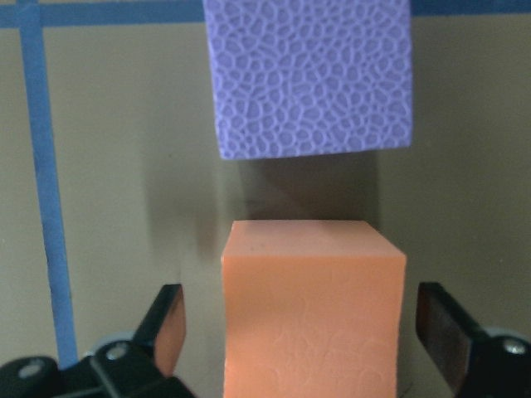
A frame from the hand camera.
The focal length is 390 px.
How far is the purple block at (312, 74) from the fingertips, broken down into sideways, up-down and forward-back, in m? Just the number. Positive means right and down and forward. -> [+0.001, -0.082, -0.030]
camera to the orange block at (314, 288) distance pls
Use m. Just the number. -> 0.129
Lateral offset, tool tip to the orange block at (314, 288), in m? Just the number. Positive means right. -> +0.003
